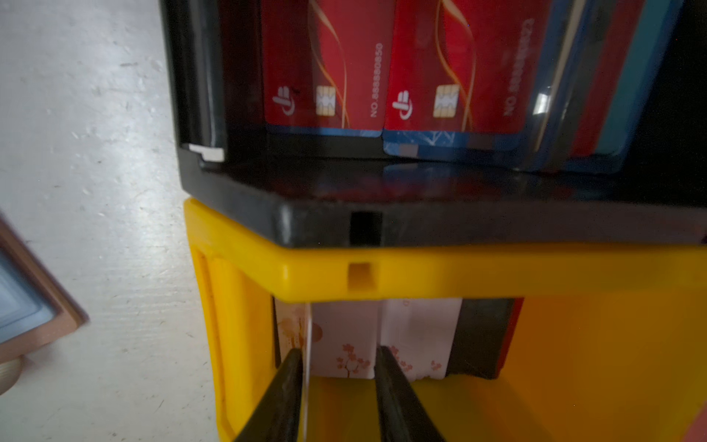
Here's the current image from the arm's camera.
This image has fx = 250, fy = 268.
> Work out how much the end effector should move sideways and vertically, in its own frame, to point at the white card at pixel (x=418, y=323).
right: 4.1 centimeters, then down: 2.0 centimeters
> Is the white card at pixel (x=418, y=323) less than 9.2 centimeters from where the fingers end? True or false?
true
